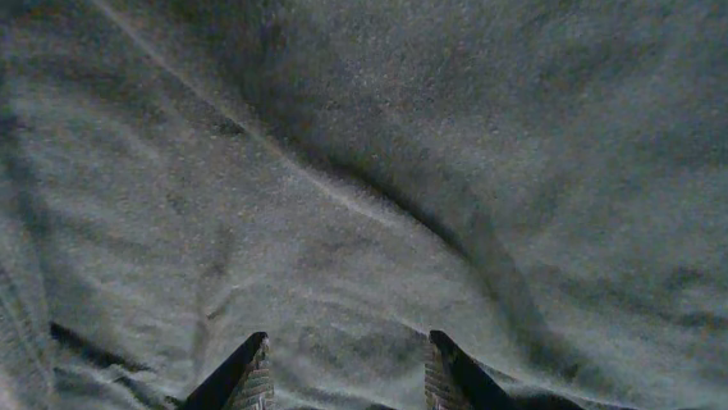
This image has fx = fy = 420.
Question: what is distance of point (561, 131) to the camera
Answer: around 0.132 meters

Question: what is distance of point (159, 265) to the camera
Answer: around 0.146 meters

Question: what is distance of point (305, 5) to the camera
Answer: around 0.111 meters

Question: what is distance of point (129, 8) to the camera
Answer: around 0.108 meters

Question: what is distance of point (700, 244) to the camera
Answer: around 0.156 meters

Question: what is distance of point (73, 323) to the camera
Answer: around 0.156 meters

